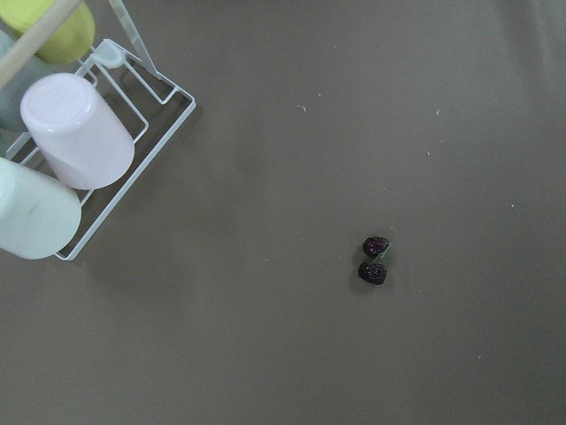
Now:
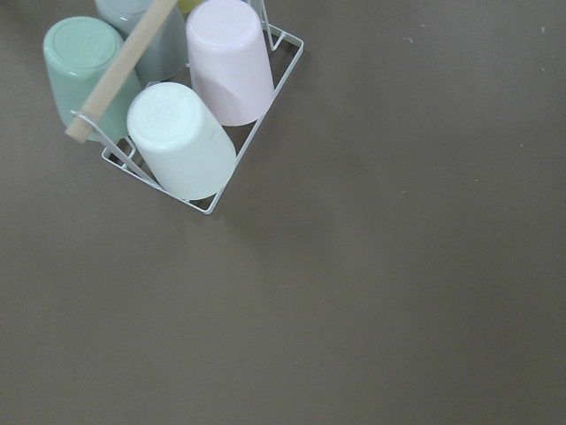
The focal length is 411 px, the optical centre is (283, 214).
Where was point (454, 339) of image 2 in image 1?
[292, 414]
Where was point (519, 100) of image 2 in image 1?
[400, 182]
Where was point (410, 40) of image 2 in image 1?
[304, 108]
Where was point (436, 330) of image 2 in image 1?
[276, 403]
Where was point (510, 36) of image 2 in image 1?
[404, 116]
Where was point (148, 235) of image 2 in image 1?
[8, 275]
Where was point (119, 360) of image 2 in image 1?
out of view
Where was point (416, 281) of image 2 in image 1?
[266, 352]
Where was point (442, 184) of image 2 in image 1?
[309, 258]
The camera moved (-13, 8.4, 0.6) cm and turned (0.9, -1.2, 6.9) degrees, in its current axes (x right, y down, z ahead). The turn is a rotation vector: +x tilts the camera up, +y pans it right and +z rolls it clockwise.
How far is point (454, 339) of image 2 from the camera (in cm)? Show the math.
Match in image 1: (292, 414)
Lens distortion: small
With the camera's turn undone = (292, 414) rotated by (-0.9, 1.2, -6.9) degrees = (325, 419)
Shift in x = 325 - 454 = -129 px
Pixels from centre = 325 - 283 = 42 px
Depth = (focal length × move right - pixels from centre × move ahead) / shift = (411 × (-13) - 42 × 0.6) / (-129) = (-5343 - 25.2) / (-129) = -5368.2 / (-129) = 41.6 cm
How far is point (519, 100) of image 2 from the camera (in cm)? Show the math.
Match in image 1: (400, 182)
Lens distortion: small
With the camera's turn undone = (400, 182) rotated by (-0.9, 1.2, -6.9) degrees = (405, 174)
Shift in x = 405 - 519 = -114 px
Pixels from centre = 405 - 283 = 122 px
Depth = (focal length × move right - pixels from centre × move ahead) / shift = (411 × (-13) - 122 × 0.6) / (-114) = (-5343 - 73.2) / (-114) = -5416.2 / (-114) = 47.5 cm
